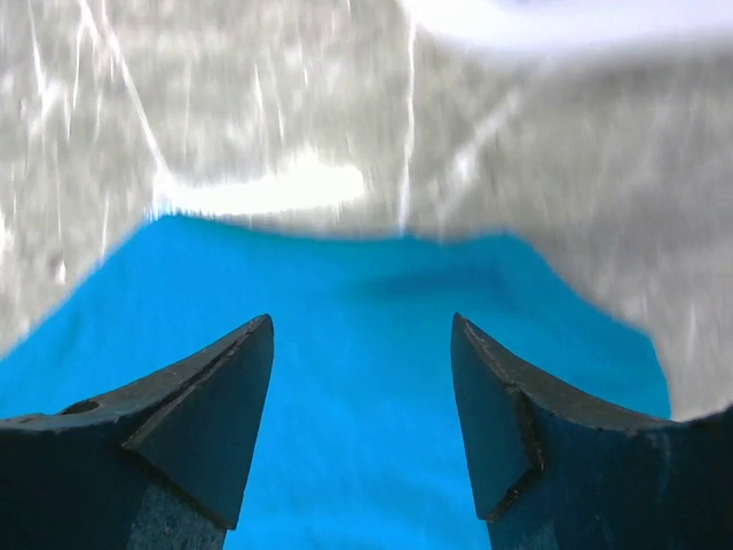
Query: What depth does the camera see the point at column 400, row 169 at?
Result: 21.5 cm
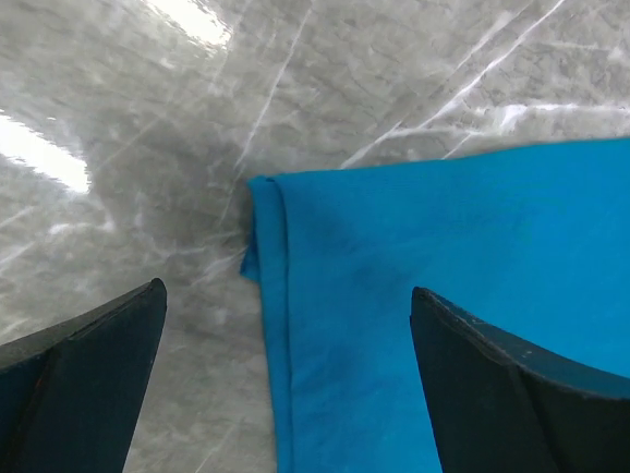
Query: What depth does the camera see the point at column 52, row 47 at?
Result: 14.9 cm
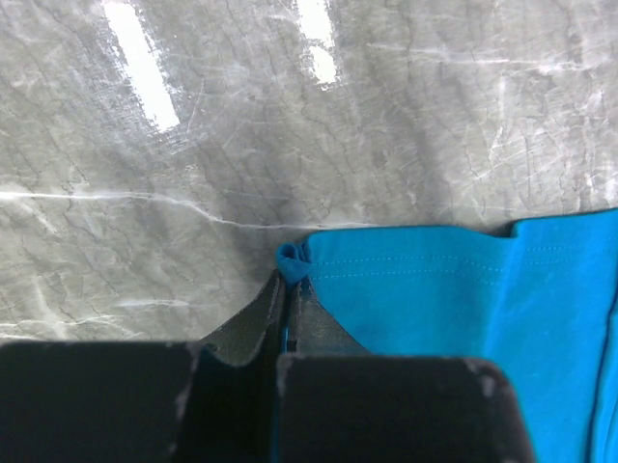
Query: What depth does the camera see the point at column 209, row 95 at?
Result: 12.2 cm
